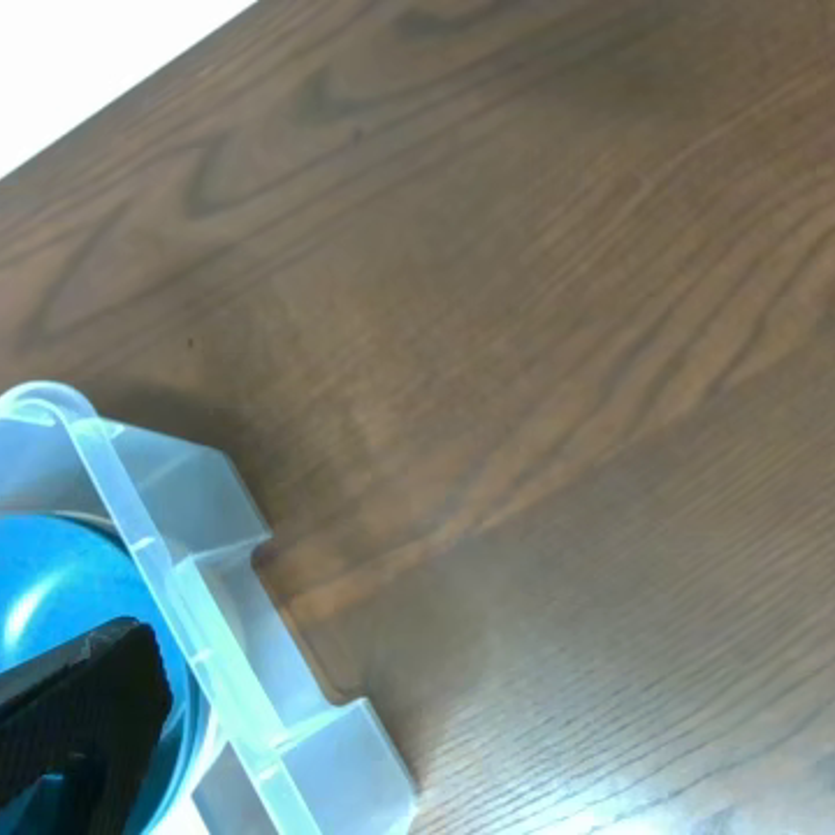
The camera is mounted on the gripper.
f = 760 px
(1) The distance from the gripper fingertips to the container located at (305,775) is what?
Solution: about 259 mm
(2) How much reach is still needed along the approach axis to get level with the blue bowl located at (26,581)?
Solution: about 245 mm
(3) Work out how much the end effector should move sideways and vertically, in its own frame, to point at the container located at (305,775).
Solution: left by 87 mm and down by 194 mm
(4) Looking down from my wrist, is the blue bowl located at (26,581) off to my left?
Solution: yes
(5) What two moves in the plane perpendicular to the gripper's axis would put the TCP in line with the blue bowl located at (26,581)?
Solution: left by 256 mm and down by 170 mm
